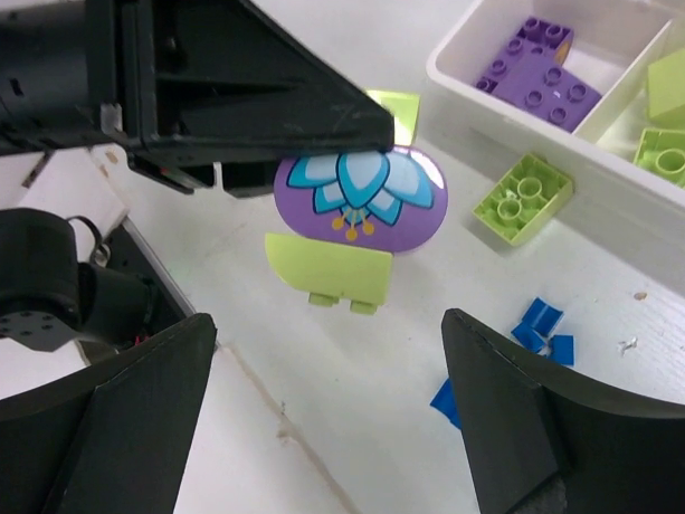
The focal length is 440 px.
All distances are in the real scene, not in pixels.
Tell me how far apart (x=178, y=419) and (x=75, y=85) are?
0.427 feet

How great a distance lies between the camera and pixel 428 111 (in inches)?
12.66

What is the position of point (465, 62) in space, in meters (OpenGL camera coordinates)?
(0.075, 0.118, -0.268)

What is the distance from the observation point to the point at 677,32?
224 mm

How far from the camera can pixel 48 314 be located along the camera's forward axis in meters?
0.29

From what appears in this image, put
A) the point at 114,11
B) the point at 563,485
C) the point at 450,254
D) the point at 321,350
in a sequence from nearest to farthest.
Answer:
the point at 563,485
the point at 114,11
the point at 450,254
the point at 321,350

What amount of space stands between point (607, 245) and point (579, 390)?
0.646ft

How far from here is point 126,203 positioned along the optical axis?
46.6 cm

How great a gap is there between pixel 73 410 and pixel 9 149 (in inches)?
6.59

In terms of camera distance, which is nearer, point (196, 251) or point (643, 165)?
point (643, 165)

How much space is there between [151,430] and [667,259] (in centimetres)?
25.1

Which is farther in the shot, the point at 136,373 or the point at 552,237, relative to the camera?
the point at 552,237

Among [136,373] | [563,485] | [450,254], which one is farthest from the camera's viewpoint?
[450,254]

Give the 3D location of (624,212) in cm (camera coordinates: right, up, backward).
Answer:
(15.2, 2.4, -23.6)

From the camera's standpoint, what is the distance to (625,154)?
0.25m

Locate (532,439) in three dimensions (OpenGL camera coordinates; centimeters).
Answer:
(3.4, -3.3, -7.8)

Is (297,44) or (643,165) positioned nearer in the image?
(297,44)

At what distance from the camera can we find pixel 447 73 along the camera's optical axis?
26.5 cm

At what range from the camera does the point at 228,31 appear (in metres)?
0.16

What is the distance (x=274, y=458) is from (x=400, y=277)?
151mm

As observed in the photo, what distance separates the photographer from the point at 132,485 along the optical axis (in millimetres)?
91

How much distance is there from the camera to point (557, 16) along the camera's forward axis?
273 millimetres

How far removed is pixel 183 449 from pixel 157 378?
2.9 cm
